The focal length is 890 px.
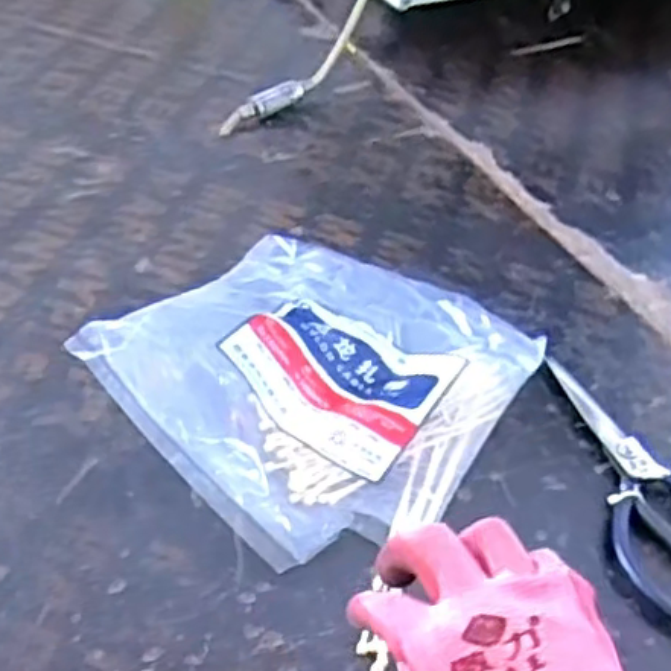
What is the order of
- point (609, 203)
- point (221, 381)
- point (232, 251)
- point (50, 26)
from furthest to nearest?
1. point (50, 26)
2. point (609, 203)
3. point (232, 251)
4. point (221, 381)

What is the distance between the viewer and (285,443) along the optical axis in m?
0.49

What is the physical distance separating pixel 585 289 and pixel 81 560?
0.41 metres

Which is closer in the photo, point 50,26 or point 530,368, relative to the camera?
point 530,368

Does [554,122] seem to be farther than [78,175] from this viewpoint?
Yes

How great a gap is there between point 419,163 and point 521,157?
0.09 m

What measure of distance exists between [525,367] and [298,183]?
0.24m

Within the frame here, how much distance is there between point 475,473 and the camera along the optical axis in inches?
20.14

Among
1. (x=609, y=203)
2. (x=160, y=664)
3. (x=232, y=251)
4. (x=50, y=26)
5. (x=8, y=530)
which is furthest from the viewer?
(x=50, y=26)

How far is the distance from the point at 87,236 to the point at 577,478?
1.182 ft

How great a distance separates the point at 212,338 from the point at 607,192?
418mm

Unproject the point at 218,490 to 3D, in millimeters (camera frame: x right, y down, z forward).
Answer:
(-58, 77, 431)

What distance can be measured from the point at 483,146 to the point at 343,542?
435 millimetres

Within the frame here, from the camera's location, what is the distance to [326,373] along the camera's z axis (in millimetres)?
522

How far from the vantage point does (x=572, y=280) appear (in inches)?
26.34

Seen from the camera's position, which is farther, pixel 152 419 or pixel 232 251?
pixel 232 251

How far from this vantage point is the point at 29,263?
589 millimetres

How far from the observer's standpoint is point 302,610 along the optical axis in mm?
422

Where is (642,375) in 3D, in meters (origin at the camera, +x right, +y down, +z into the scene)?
(0.194, 0.029, 0.599)

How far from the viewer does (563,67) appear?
967mm

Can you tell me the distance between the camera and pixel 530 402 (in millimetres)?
565

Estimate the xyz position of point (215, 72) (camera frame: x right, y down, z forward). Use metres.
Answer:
(-0.111, -0.230, 0.836)

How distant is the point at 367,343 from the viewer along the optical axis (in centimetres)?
55.7
